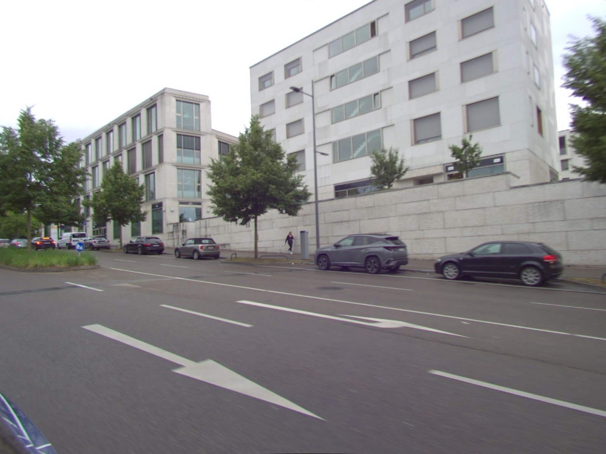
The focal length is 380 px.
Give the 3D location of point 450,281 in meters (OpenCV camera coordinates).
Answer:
(5.30, 1.91, 13.38)

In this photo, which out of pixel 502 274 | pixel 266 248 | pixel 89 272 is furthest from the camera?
pixel 266 248

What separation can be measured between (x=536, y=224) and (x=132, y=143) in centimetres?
4723

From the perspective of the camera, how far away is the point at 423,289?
11.3m

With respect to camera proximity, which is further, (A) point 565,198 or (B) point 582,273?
(A) point 565,198

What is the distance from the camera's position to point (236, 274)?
16.2 metres

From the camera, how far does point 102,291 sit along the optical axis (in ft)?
34.3

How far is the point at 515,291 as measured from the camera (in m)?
11.2

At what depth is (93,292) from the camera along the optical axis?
1028cm

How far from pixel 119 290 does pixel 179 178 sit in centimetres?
3721

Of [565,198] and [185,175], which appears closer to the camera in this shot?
[565,198]

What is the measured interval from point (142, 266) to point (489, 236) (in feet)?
59.3

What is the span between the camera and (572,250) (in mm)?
17087

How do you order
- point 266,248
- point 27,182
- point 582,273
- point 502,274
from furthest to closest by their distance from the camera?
point 266,248, point 27,182, point 582,273, point 502,274

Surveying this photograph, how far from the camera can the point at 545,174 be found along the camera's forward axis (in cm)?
2598

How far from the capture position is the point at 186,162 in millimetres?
44703

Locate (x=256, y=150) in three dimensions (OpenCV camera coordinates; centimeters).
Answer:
(-283, -457, 2321)

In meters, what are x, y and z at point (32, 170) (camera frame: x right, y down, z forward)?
(-14.62, -2.96, 20.85)

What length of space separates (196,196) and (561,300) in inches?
1613

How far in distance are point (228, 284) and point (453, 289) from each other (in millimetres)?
6976

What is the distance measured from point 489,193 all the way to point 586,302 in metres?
11.5

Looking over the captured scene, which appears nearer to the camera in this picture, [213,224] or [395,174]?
[395,174]

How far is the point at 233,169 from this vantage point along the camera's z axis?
2237cm
